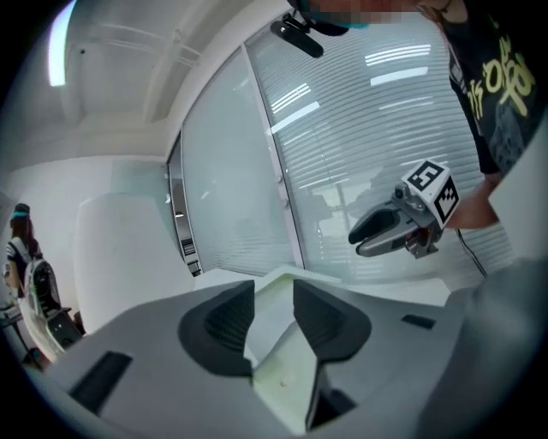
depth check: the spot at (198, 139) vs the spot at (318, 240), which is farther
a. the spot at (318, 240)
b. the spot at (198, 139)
b
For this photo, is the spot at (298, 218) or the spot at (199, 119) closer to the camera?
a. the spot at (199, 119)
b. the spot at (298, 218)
b
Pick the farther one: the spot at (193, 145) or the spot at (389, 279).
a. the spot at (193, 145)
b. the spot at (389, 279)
a
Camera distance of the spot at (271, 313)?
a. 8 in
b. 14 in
b
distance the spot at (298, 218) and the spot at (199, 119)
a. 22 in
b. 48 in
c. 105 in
b
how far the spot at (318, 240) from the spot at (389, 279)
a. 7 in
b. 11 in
b
